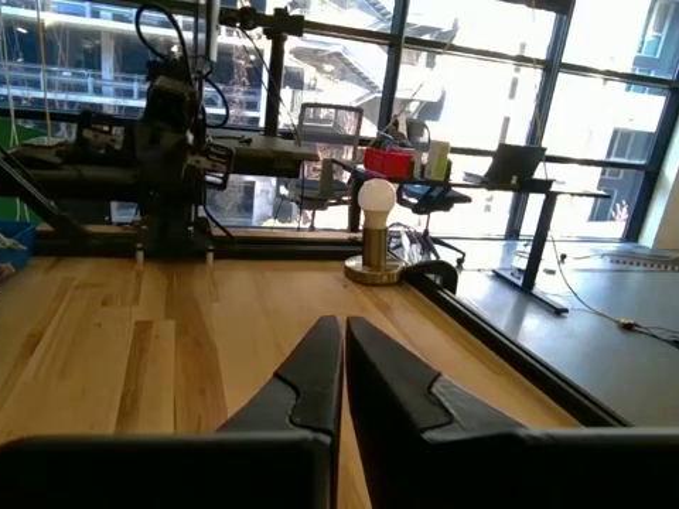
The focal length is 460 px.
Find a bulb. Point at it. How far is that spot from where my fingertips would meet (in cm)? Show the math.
Where the fingertips would meet: at (348, 335), depth: about 10.9 cm
Bulb: at (375, 192), depth: about 70.9 cm
Forward = object depth - fingertip depth = 70.9 - 10.9 = 60.0 cm
Right of the fingertips: about 10.1 cm
Down from the fingertips: about -11.7 cm
Total distance = sqrt(forward^2 + right^2 + down^2) = sqrt(60.0^2 + 10.1^2 + (-11.7)^2) = 62.0 cm
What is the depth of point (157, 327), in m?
0.517
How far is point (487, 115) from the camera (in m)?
3.892
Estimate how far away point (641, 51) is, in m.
4.081
